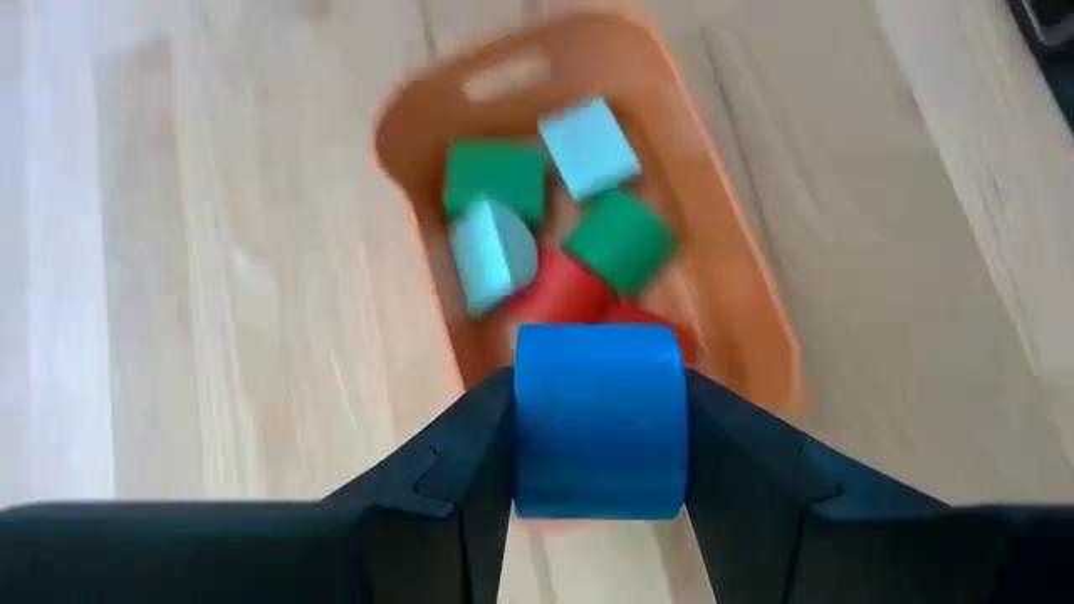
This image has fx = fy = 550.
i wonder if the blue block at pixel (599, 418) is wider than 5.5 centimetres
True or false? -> false
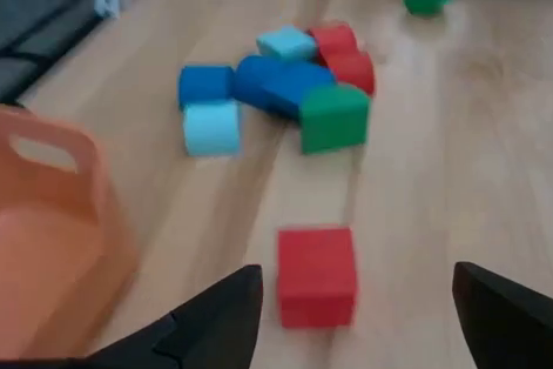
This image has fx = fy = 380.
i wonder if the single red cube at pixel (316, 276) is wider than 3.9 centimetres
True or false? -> false
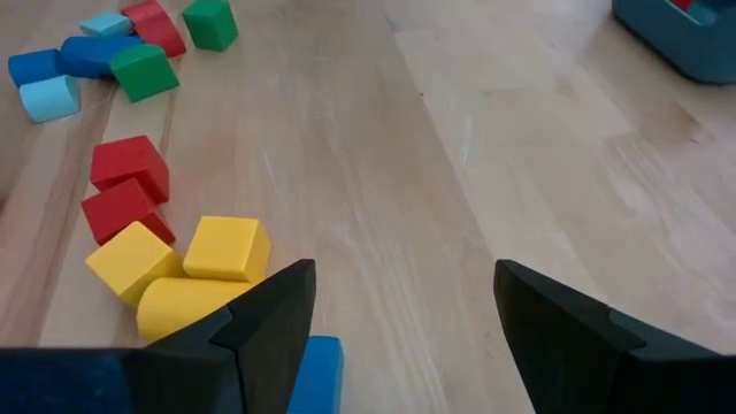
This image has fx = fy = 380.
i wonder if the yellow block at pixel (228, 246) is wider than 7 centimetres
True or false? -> false
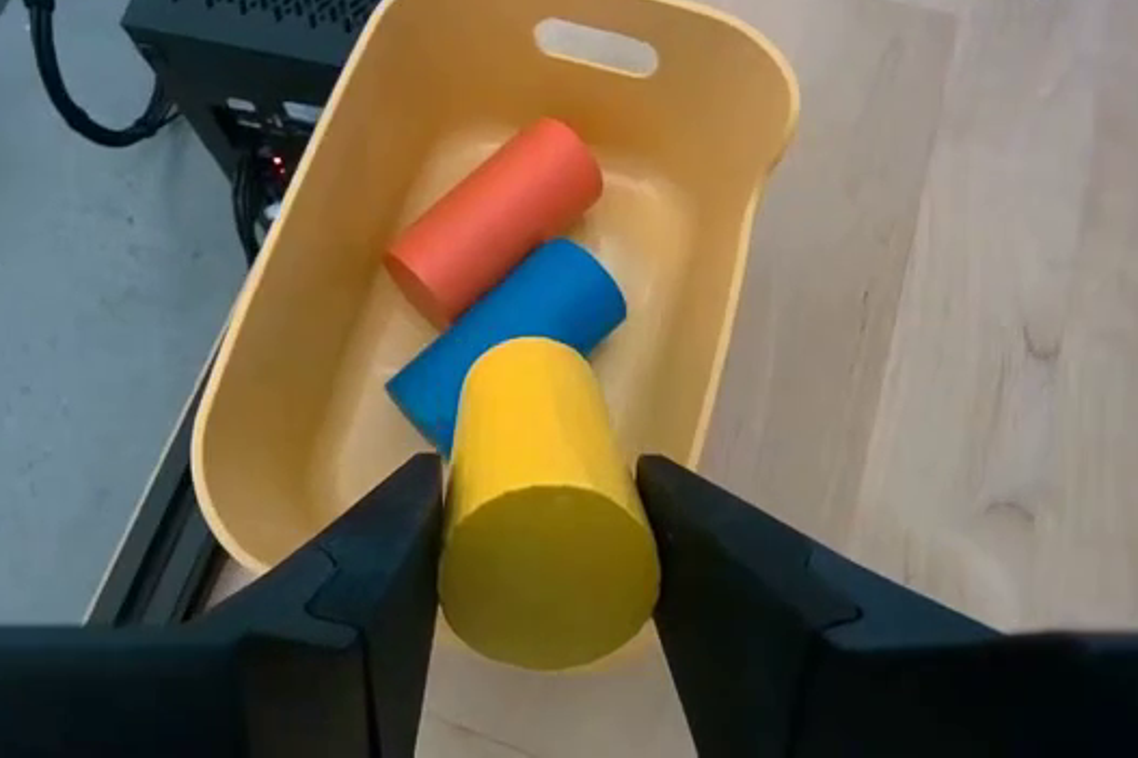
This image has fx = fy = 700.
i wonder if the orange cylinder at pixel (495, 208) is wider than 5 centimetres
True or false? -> false
